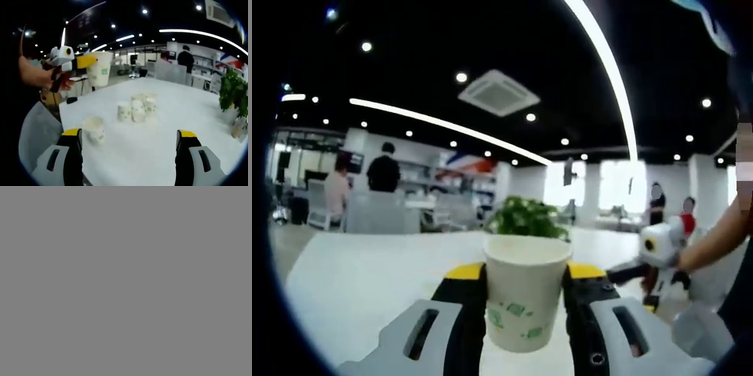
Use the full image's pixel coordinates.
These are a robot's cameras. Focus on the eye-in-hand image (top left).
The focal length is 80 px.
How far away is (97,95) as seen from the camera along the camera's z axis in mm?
636

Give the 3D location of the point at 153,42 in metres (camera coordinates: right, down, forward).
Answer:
(1.724, -3.530, 4.661)

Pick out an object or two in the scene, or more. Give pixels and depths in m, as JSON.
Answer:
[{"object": "table", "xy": [194, 112], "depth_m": 0.361}, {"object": "lone cup", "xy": [94, 129], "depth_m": 0.204}]

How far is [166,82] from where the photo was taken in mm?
992

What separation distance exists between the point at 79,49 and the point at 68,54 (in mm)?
6452

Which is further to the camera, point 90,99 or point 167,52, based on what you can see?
point 167,52

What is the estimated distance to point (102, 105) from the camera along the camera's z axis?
0.493 meters

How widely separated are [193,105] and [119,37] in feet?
16.941

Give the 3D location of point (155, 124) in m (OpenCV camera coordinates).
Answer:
(0.115, 0.132, 0.320)

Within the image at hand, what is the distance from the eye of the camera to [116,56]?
552.9cm

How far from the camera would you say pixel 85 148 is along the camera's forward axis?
206 mm

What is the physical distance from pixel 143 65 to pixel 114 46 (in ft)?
8.347

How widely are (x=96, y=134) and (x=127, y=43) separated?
6.162 metres

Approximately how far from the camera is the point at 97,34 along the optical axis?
11.150ft

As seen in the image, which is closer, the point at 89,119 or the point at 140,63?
the point at 89,119

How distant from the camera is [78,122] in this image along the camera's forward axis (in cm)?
32.6

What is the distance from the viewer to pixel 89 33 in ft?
1.636

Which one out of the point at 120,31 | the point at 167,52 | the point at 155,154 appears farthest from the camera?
the point at 120,31
